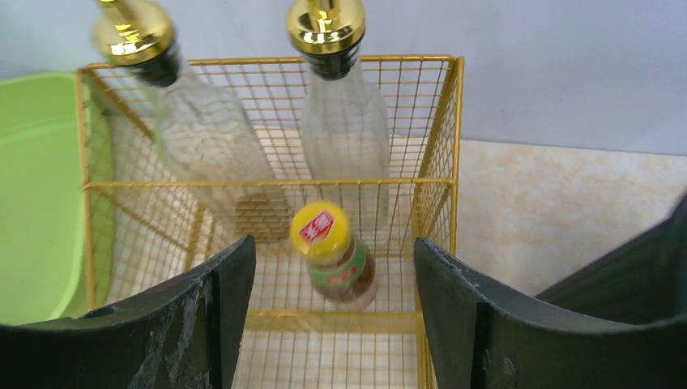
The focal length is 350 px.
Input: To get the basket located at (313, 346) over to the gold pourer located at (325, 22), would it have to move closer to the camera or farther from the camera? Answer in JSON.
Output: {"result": "closer"}
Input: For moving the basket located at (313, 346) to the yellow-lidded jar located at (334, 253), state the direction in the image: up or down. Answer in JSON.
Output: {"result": "up"}
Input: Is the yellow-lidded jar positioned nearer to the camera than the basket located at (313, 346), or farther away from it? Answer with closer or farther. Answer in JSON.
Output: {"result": "closer"}
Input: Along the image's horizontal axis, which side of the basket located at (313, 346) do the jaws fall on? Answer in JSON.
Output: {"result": "right"}
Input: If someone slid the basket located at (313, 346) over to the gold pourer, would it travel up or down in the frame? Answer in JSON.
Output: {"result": "up"}
